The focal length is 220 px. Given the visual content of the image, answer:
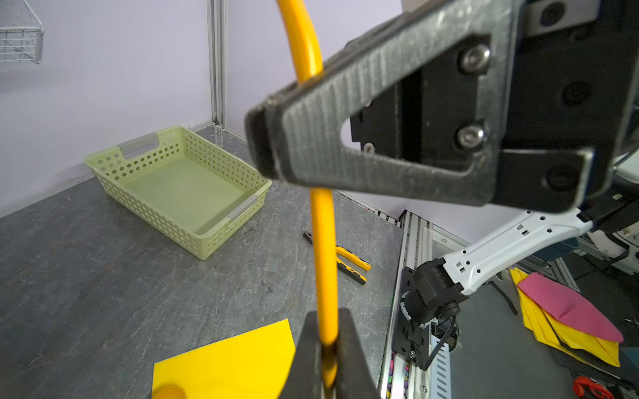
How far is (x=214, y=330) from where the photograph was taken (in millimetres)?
367

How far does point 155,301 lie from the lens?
0.37 metres

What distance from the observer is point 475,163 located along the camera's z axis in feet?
0.23

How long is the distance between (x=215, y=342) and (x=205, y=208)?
10.66 inches

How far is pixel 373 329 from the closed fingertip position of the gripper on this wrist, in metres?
0.41

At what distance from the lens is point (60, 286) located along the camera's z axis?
13.76 inches

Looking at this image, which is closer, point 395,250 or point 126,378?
point 126,378

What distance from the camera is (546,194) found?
0.07 m

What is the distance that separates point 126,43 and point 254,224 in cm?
45.7

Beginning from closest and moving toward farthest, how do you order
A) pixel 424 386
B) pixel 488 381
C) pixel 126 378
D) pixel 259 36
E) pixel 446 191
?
pixel 446 191 → pixel 126 378 → pixel 424 386 → pixel 488 381 → pixel 259 36

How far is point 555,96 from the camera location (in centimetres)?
6.8

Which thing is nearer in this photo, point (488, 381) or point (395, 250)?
point (488, 381)

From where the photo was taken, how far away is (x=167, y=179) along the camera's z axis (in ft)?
1.78

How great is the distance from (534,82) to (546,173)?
0.089ft

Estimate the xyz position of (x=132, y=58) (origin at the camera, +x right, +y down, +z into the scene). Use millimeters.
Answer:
(-432, -290, 506)

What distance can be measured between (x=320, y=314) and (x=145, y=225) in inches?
20.53

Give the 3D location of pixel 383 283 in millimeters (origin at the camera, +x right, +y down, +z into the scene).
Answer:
(138, 189, 522)

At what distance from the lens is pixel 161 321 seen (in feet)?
1.17

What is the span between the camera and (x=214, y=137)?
0.72 meters

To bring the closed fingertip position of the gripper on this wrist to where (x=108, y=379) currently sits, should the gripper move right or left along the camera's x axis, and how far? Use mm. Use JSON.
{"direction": "left", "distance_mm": 285}

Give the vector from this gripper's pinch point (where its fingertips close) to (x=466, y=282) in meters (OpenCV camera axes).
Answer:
(0.235, 0.082, 0.276)

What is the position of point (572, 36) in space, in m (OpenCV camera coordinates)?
(0.073, -0.044, 0.066)

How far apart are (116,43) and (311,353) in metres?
0.68

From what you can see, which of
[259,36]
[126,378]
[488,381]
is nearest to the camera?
[126,378]

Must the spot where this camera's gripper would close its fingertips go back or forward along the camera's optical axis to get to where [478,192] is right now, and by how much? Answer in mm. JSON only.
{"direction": "back", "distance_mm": 22}

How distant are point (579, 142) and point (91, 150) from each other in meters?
0.75

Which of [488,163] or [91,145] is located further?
[91,145]
